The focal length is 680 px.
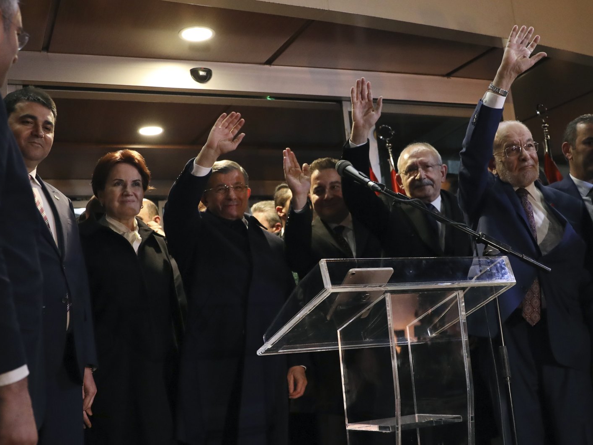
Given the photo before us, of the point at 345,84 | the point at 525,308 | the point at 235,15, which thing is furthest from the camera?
the point at 345,84

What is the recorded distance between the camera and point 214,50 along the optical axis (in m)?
4.17

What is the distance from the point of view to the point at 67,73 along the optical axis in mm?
3919

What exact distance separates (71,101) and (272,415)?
8.95 feet

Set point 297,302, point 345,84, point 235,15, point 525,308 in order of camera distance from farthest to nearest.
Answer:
1. point 345,84
2. point 235,15
3. point 525,308
4. point 297,302

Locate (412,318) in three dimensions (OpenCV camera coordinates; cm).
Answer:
(30, 25, 174)

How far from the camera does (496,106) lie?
2.59 m

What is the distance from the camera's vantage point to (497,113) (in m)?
2.59

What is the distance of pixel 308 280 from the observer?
171 cm

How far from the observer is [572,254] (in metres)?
2.65

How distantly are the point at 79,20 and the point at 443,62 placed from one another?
246 cm

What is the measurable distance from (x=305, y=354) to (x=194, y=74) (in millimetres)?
2153

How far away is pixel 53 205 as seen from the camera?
92.2 inches

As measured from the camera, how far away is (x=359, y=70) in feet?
15.6

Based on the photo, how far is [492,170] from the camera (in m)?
3.63

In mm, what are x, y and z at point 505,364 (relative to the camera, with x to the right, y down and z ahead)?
(649, 441, 2102)

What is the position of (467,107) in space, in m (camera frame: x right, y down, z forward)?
(1.30, -0.88, 5.13)

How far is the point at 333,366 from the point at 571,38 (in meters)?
3.15

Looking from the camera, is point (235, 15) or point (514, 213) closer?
point (514, 213)

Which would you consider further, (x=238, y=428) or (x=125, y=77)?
(x=125, y=77)

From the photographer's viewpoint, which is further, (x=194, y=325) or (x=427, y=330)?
(x=194, y=325)

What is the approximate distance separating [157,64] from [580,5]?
289 cm

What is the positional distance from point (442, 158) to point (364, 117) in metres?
2.76
